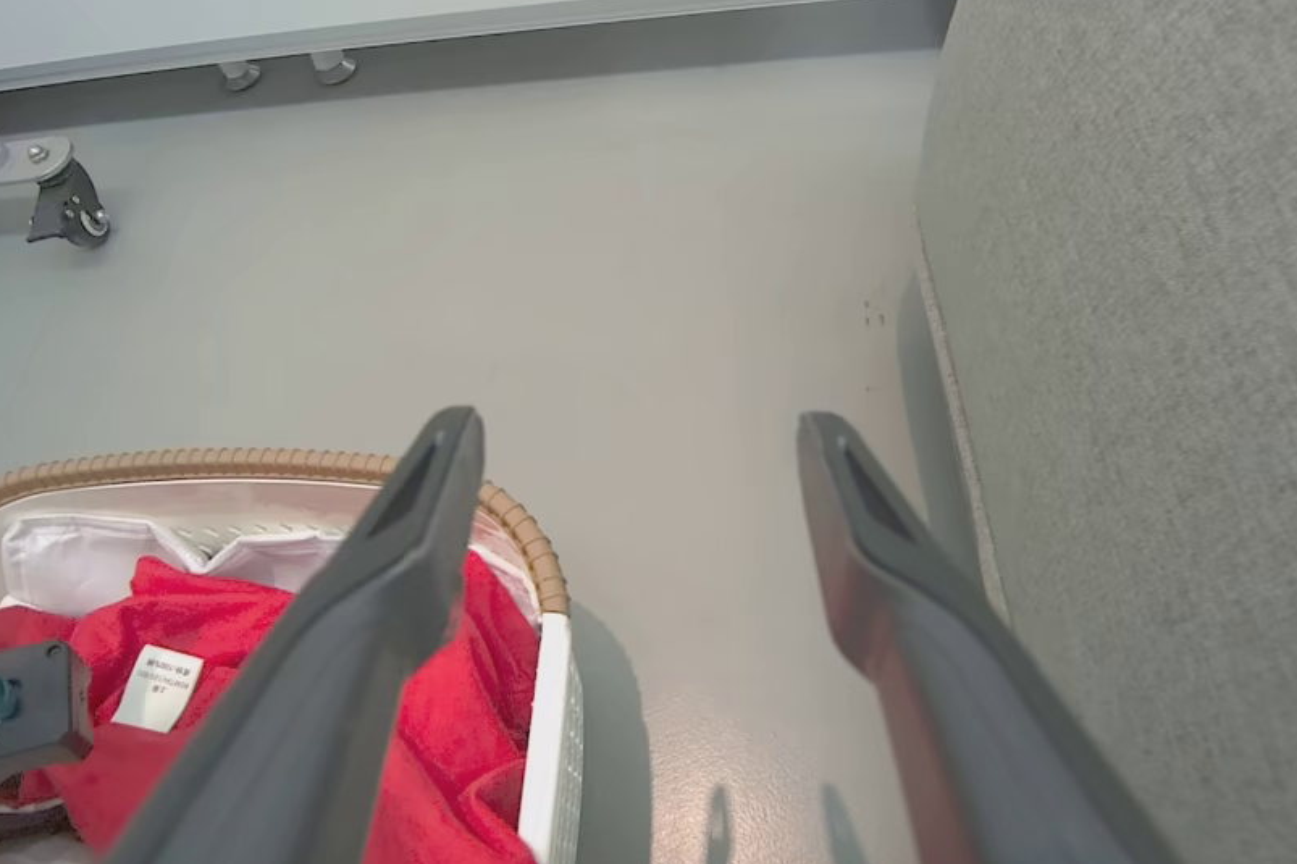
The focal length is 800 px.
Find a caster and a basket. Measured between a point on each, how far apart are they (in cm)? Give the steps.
Caster: pixel (68, 213), depth ≈ 64.6 cm
Basket: pixel (218, 496), depth ≈ 35.2 cm
Offset across the image ≈ 34.2 cm
Depth offset = 64.6 − 35.2 = 29.4 cm
Distance = √(offset across the image² + depth offset²) = √(34.2² + 29.4²) = 45.1 cm
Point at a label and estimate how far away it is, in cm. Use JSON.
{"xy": [168, 671], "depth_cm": 32.7}
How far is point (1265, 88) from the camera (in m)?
0.16
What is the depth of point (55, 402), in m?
0.59
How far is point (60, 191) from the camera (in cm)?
64.5
